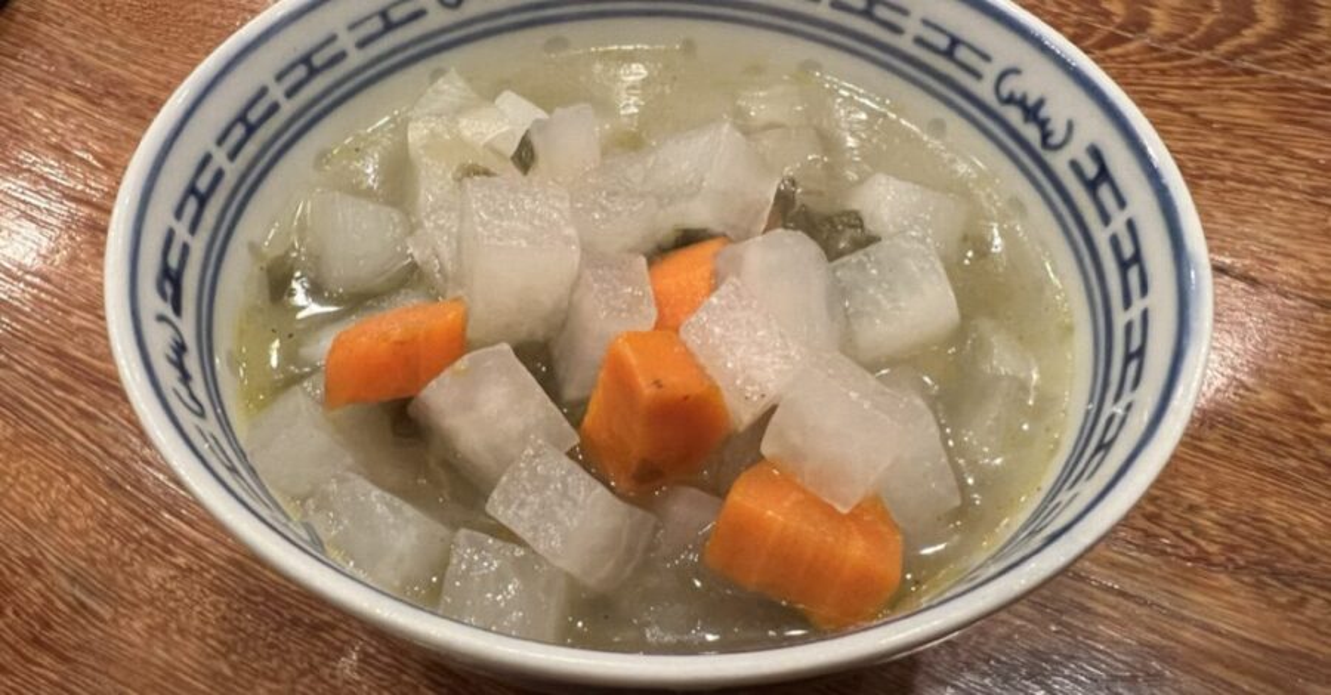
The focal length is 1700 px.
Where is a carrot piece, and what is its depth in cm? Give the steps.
Pixel: (806, 549)
Opposite edges: (720, 513), (896, 586)
Apparent span = √((896 - 720)² + (586 - 513)²) = 191 px
Actual span ≈ 2.4 cm
Depth = focal length × actual span / apparent span = 1700 × 2.4 / 191 = 21.4 cm
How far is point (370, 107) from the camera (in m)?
0.28
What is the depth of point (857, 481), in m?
0.21
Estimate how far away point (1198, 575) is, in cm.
25.8
